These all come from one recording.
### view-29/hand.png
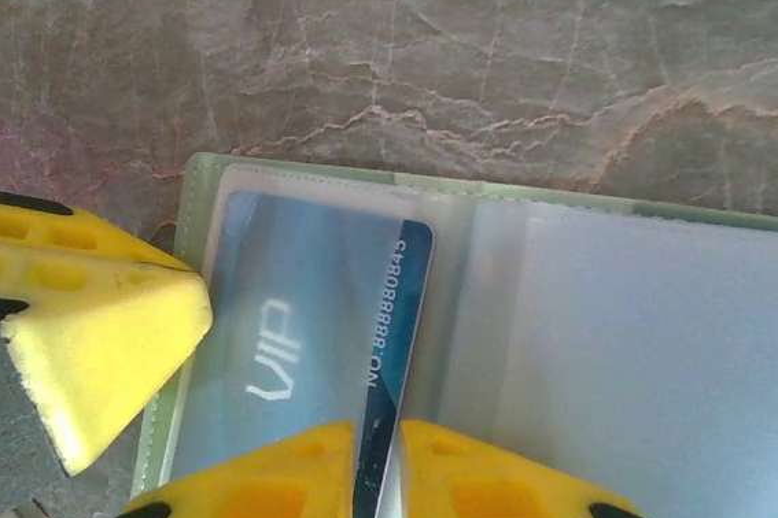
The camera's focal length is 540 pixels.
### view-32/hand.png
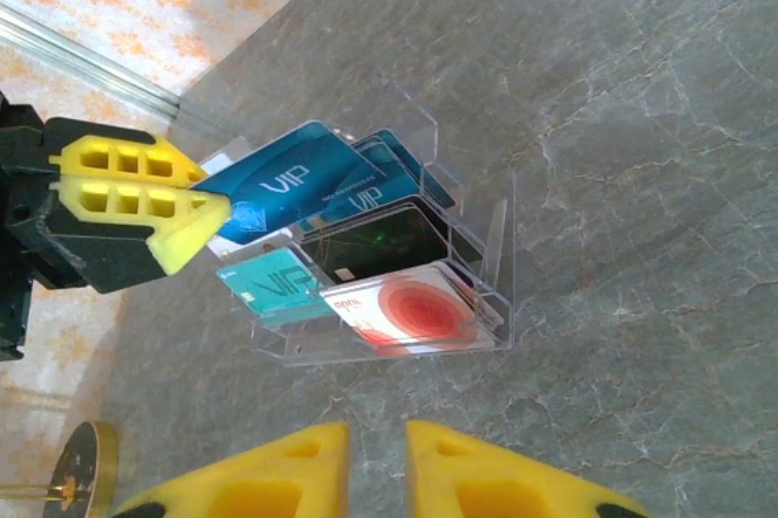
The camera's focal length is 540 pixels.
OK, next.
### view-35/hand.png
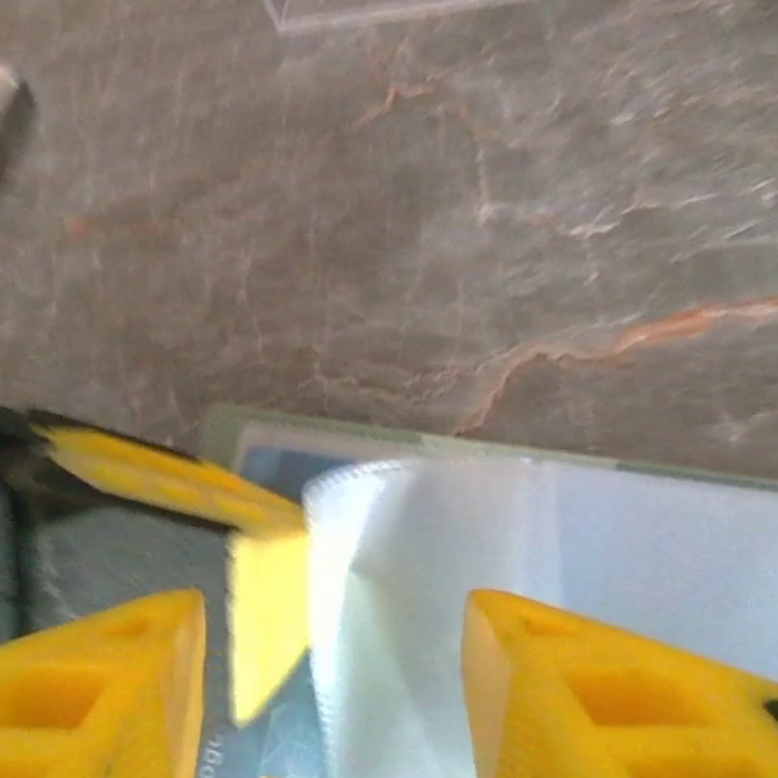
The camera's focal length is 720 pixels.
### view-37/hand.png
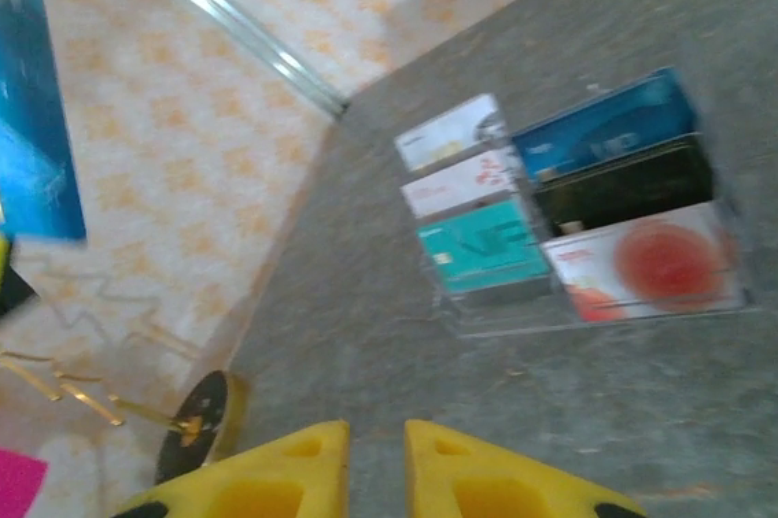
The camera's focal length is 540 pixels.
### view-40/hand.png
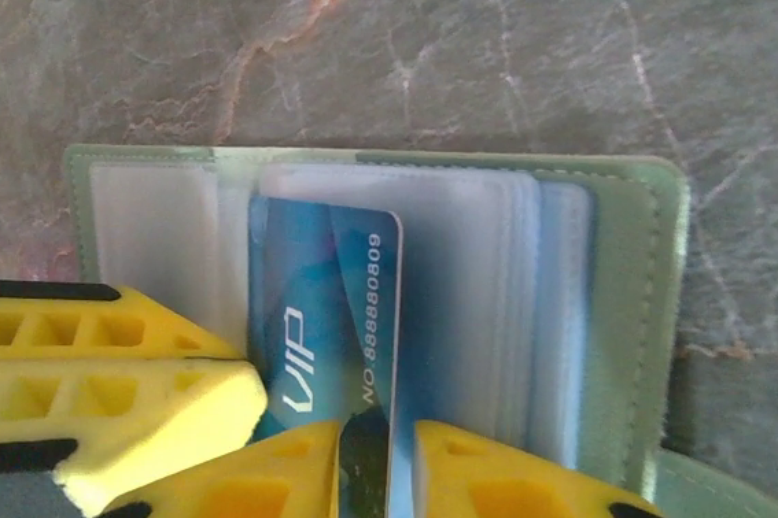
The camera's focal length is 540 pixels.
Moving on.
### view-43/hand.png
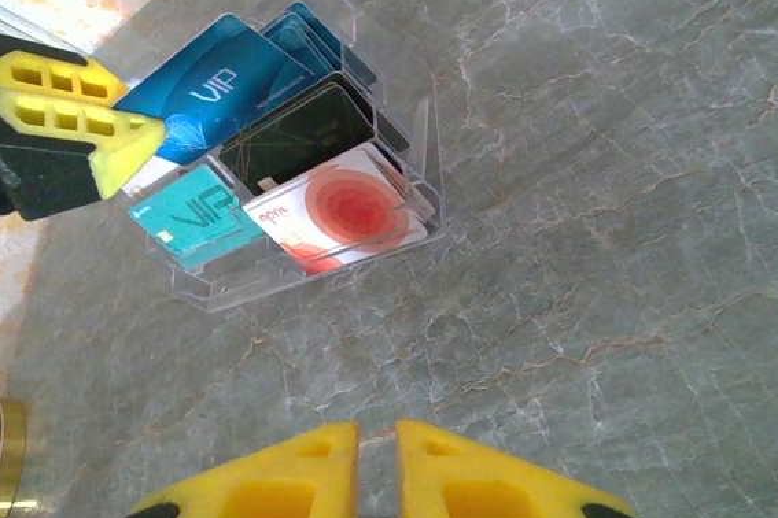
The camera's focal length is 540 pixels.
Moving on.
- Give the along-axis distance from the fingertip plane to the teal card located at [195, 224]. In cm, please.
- Around 23.5cm forward.
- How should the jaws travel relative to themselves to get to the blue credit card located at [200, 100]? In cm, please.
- Go 7.7cm left, 2.8cm up and 16.6cm forward.
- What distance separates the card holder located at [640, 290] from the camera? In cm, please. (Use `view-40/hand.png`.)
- About 7.9cm from the camera.
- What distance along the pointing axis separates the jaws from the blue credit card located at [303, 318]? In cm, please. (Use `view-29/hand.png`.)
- The blue credit card located at [303, 318]: 2.7cm.
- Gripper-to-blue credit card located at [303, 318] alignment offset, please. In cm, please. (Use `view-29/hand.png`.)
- Just 1.6cm left and 0.9cm up.
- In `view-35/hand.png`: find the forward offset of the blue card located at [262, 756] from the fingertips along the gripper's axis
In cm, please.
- Close to 3.4cm.
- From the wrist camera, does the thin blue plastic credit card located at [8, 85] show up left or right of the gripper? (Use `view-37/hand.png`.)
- That's left.
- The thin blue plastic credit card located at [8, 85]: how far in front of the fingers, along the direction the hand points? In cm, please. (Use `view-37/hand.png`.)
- The thin blue plastic credit card located at [8, 85]: 5.1cm.
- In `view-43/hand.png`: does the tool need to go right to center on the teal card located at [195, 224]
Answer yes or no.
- no
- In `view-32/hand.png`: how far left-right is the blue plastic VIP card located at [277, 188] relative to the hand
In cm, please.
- About 4.3cm left, I think.
